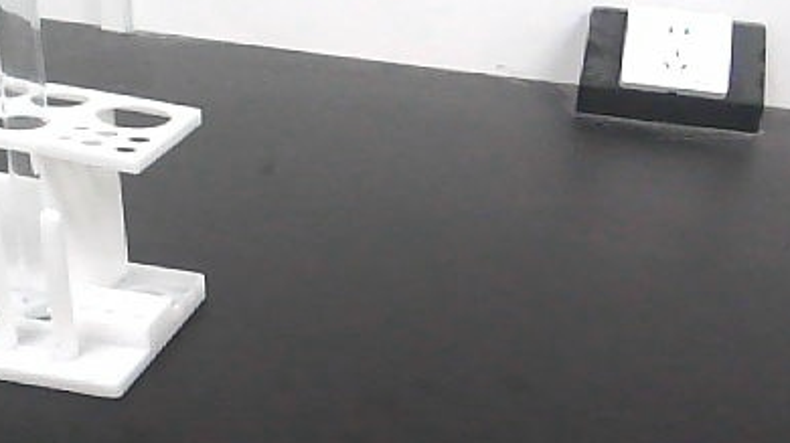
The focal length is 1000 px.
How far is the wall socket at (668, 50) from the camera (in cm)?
81.9
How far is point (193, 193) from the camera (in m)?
0.607
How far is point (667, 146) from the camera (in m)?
0.740
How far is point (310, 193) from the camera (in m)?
0.618
